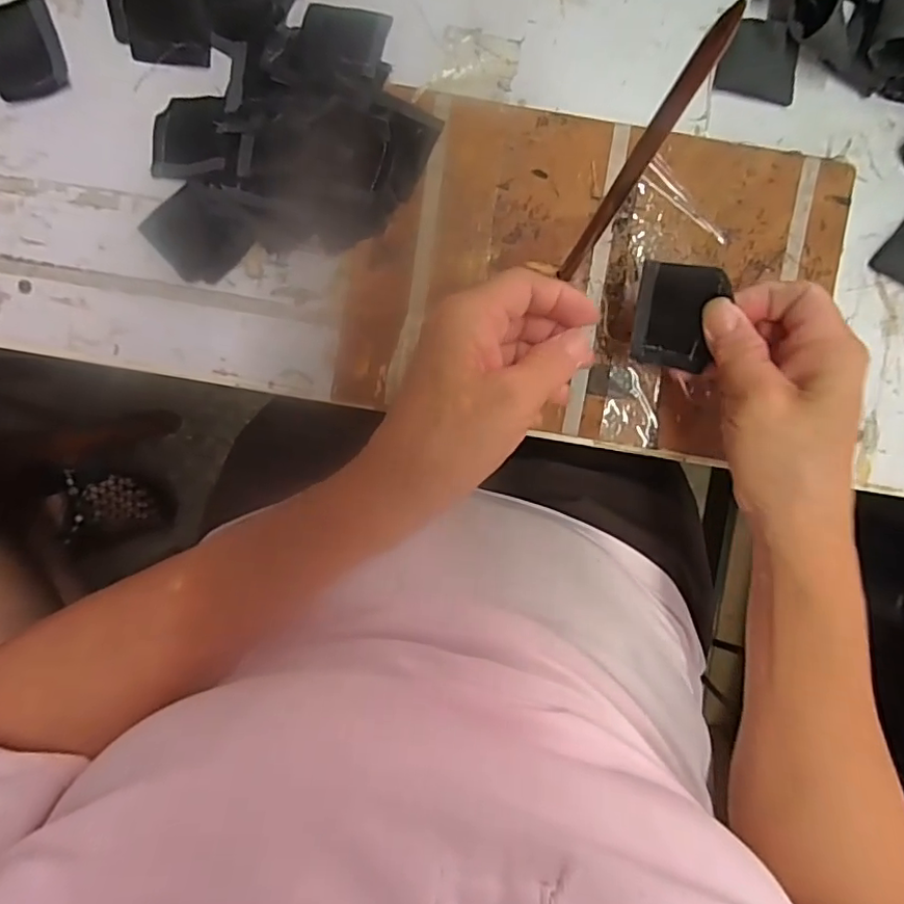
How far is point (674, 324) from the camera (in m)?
0.28
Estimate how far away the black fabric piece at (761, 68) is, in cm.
33.7
